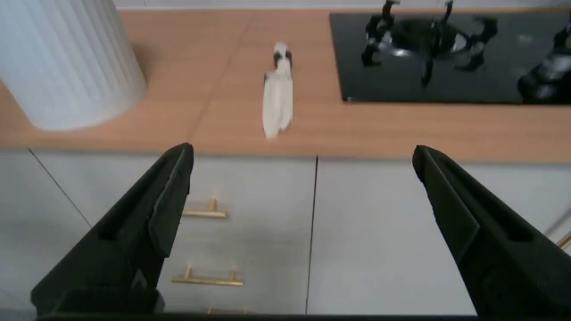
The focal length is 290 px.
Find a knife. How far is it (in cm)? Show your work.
Location: (278, 94)
Opposite edges: (263, 90), (293, 90)
Size in pixels = 293 - 263 = 30 px
Physical size ≈ 4.0 cm
Depth = focal length · physical size / size in pixels = 290 · 4.0 / 30 = 38.7 cm
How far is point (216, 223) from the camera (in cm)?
44.5
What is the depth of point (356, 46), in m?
0.497
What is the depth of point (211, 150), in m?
0.316
